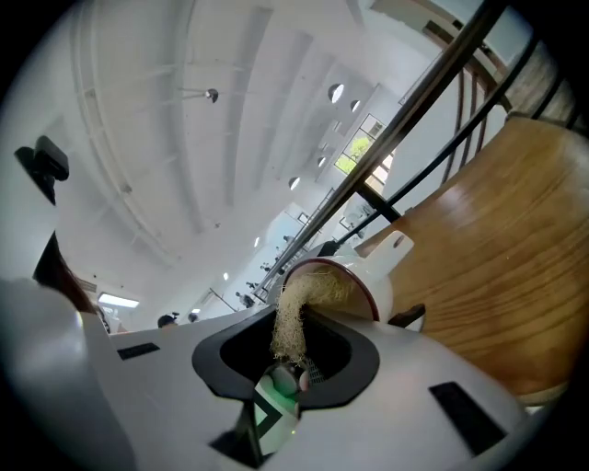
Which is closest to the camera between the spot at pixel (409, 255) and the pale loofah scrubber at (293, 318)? the pale loofah scrubber at (293, 318)
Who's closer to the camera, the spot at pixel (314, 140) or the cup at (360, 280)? the cup at (360, 280)
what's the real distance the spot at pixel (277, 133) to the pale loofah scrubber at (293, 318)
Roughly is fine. 16 ft
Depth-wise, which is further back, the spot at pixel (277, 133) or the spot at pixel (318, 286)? the spot at pixel (277, 133)
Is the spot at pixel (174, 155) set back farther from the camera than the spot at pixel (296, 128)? nope
